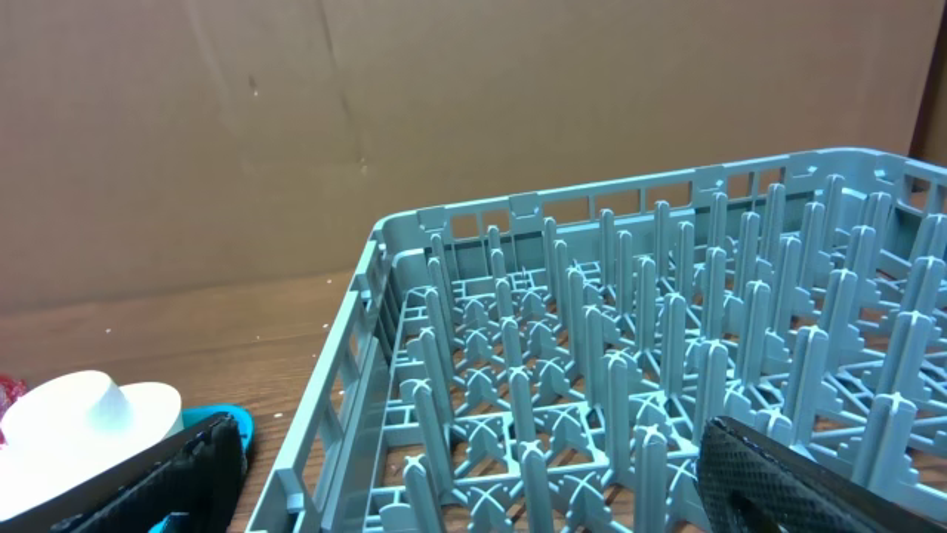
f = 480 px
(1) Relative to the TCP, is the dish rack at [551, 335] off to the right? Yes or no?
Solution: yes
(2) remaining end effector advance to the dish rack at [551, 335]? Reply in plain English.
Solution: Estimated 0.271 meters.
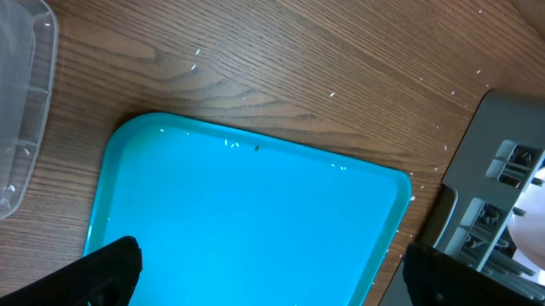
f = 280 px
(3) Relative to the TCP, is the teal tray at [261, 216] off to the right? Yes or no?
Solution: no
(4) remaining end effector advance to the teal tray at [261, 216]? Reply in plain English.
Solution: Estimated 0.203 meters.
